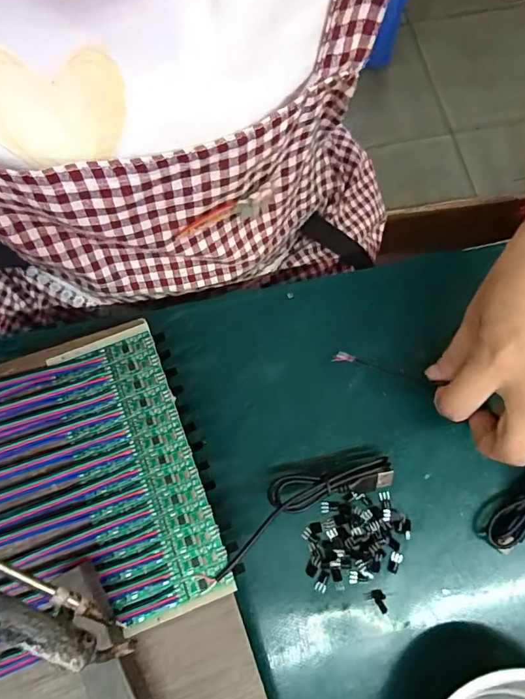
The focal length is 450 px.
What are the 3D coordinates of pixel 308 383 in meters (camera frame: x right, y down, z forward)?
(0.033, 0.023, 0.310)

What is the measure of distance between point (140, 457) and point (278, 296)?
14.4 cm

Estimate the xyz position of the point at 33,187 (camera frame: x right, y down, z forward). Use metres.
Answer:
(-0.106, -0.076, 0.216)

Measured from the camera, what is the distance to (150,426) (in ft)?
0.91

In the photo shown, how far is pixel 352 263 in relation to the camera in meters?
0.44

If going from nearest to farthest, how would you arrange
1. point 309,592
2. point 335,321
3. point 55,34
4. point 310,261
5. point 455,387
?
point 55,34, point 455,387, point 309,592, point 335,321, point 310,261

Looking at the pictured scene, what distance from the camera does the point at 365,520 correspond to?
29.0 centimetres

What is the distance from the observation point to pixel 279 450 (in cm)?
30.4

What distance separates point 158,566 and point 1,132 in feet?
0.76

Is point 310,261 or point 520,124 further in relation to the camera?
point 520,124

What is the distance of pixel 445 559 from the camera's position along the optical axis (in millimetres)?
288

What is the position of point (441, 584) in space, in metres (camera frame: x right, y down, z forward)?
(0.115, 0.150, 0.285)

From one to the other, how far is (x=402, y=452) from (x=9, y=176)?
274 millimetres

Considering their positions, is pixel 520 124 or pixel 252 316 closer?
pixel 252 316

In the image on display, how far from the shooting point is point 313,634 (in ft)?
0.92

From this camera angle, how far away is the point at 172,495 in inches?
10.52

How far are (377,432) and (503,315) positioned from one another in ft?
0.38

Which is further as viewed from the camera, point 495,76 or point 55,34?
point 495,76

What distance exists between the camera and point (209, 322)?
12.84 inches

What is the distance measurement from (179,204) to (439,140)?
1.22m

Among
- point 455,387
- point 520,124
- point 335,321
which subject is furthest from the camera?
point 520,124

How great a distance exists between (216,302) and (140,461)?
0.396ft

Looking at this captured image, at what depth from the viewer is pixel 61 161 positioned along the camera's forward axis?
0.21 m
